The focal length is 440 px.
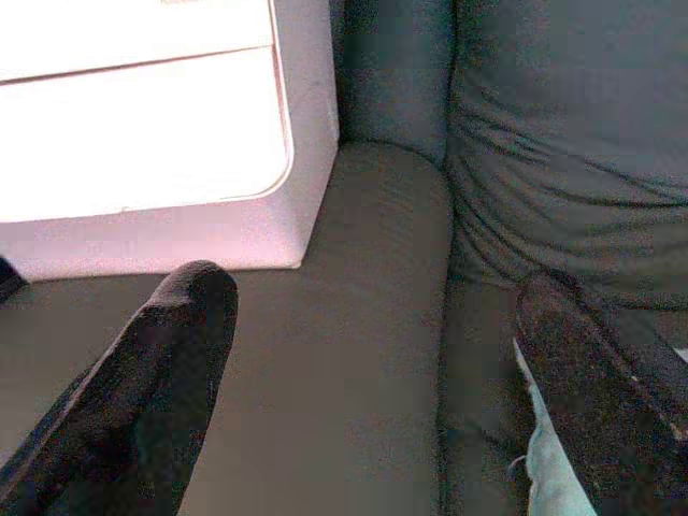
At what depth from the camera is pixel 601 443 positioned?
0.230ft

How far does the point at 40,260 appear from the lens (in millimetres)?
401

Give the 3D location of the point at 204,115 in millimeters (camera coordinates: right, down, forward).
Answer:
(-84, -86, 258)

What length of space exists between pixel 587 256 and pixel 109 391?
591 mm

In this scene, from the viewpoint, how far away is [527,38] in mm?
492

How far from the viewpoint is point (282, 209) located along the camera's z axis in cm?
34.2

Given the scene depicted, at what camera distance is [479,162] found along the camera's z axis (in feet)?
1.88

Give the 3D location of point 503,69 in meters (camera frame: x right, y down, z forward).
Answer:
(0.190, -0.229, 0.519)

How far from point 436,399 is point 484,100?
0.38 meters

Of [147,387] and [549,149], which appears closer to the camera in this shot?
[147,387]

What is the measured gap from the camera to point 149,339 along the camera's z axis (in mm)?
67

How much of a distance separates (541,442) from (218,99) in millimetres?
340

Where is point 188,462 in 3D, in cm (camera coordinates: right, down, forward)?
(-2.7, 3.5, 7.5)

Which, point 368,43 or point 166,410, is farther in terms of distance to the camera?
point 368,43

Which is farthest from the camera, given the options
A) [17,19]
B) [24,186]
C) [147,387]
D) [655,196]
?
[655,196]

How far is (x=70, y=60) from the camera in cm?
24.9

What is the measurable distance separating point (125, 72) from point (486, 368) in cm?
42.2

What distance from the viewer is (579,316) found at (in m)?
0.08

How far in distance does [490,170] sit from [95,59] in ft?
1.51

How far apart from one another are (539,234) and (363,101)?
0.30 meters

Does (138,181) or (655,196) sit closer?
(138,181)

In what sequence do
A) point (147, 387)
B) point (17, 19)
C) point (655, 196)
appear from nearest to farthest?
point (147, 387) → point (17, 19) → point (655, 196)

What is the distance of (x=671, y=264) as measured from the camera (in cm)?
53.6
